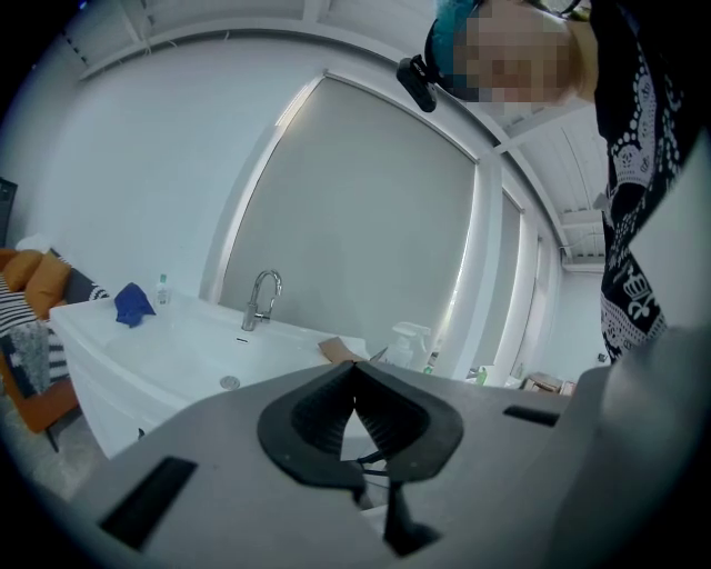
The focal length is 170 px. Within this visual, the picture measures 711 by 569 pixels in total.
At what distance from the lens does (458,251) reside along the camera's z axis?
1.219m

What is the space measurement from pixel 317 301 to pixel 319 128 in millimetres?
1095

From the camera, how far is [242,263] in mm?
776

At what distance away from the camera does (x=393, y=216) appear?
40.03 inches

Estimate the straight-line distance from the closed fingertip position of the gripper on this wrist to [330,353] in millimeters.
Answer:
566

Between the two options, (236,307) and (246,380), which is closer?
(246,380)

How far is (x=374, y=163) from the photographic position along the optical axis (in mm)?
958

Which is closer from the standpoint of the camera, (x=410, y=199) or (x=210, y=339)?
(x=210, y=339)

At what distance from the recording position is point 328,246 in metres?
0.904

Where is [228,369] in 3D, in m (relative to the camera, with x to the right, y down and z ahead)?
(-0.405, 0.289, 0.435)

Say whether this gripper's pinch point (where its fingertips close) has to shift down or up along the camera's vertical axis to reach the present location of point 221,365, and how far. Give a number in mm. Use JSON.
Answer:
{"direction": "down", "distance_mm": 221}

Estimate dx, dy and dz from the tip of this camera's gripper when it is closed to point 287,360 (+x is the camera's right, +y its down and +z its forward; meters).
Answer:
(-0.238, 0.227, 0.427)

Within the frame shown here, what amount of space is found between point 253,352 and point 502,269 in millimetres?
2178

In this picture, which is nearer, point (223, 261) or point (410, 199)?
point (223, 261)

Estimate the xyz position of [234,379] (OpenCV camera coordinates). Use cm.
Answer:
(-38.2, 32.0, 43.2)

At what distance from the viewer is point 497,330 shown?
1455 millimetres

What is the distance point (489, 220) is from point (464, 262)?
0.415 m

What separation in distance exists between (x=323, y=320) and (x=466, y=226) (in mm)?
1368

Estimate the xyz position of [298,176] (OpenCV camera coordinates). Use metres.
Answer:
(-0.305, -0.593, 0.830)

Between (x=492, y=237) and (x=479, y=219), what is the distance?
0.647 ft

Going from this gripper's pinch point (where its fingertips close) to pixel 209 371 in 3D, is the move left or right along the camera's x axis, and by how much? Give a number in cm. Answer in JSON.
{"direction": "left", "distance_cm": 46.6}

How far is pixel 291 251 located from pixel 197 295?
0.497 metres

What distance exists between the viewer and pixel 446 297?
1.203m

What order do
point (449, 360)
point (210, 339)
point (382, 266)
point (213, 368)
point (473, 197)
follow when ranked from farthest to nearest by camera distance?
point (473, 197) > point (449, 360) > point (382, 266) > point (210, 339) > point (213, 368)

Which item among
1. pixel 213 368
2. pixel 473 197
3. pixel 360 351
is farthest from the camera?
pixel 473 197

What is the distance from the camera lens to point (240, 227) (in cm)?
76.2

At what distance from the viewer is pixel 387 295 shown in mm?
1034
